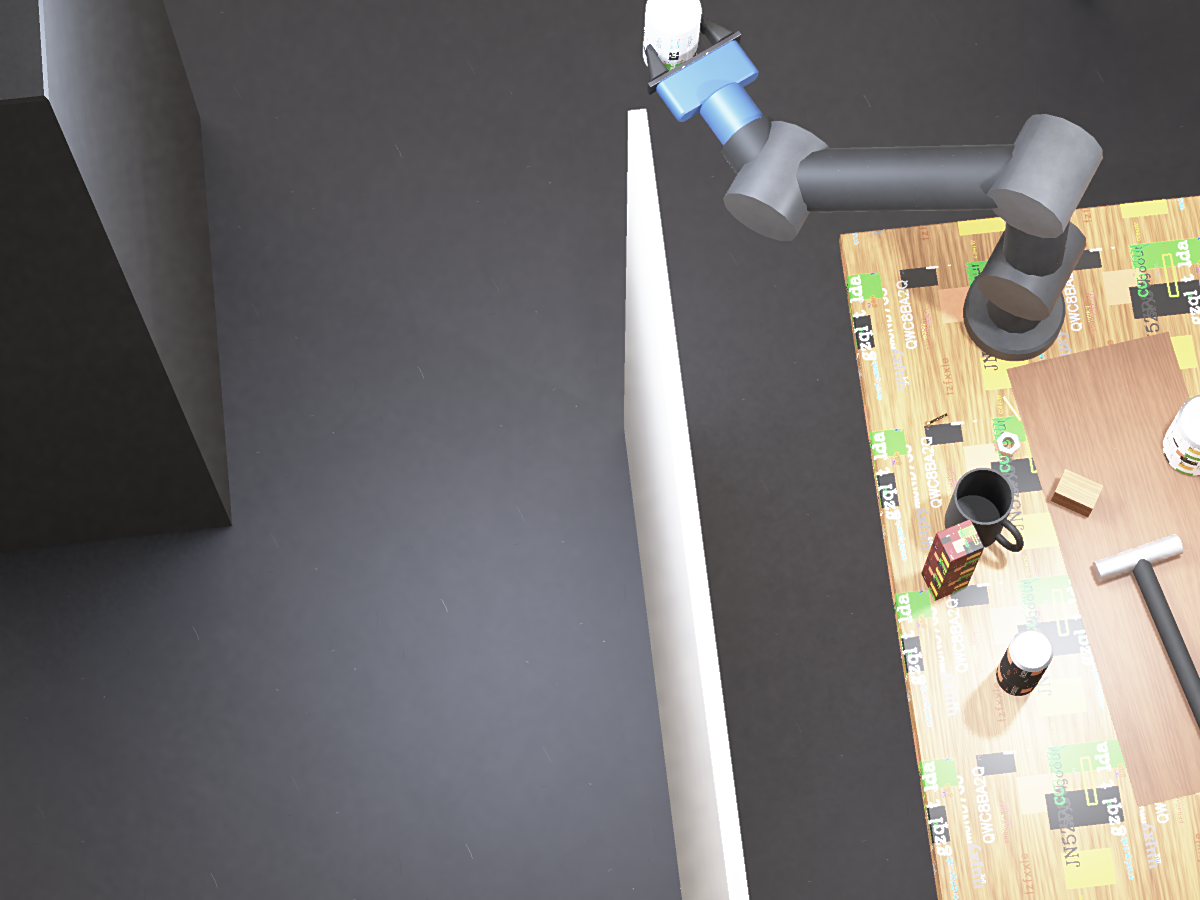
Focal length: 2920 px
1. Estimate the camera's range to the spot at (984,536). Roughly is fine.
The spot at (984,536) sits about 361cm away.
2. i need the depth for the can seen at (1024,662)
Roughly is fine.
Maybe 348cm.
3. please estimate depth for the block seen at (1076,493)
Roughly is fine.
About 365cm from the camera.
